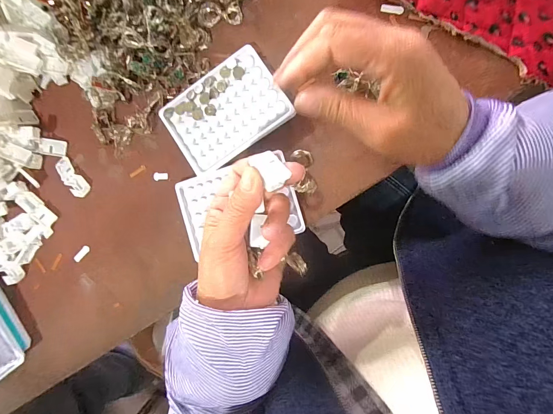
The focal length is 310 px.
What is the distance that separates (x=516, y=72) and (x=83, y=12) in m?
0.456

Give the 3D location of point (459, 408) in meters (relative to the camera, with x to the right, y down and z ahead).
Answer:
(0.114, 0.126, 0.195)

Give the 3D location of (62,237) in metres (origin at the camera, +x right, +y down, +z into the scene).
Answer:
(-0.270, 0.038, 0.395)

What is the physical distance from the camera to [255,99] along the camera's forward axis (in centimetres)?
34.9

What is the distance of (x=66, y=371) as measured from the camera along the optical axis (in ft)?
1.285

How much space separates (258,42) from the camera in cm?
36.4

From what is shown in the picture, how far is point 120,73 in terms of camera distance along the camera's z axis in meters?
0.360

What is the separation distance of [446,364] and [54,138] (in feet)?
1.593

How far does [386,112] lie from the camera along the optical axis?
194 millimetres

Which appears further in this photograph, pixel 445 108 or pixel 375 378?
pixel 375 378

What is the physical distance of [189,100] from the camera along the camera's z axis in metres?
0.357

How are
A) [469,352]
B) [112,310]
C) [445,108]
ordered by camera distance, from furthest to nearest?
[112,310] > [469,352] > [445,108]

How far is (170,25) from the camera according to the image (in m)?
0.360

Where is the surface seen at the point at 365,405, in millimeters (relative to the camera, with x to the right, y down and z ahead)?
(65, 146, 230)

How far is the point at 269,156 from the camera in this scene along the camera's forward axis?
9.00 inches

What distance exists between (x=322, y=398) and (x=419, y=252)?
182mm

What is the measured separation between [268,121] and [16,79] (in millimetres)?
310

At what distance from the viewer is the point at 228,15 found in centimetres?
36.3

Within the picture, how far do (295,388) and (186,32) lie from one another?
38.0cm

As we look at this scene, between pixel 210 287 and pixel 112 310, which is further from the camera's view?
pixel 112 310

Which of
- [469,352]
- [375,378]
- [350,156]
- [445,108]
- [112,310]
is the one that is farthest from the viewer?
[112,310]

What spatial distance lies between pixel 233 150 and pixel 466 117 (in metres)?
0.227

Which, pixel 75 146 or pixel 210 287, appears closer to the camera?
pixel 210 287
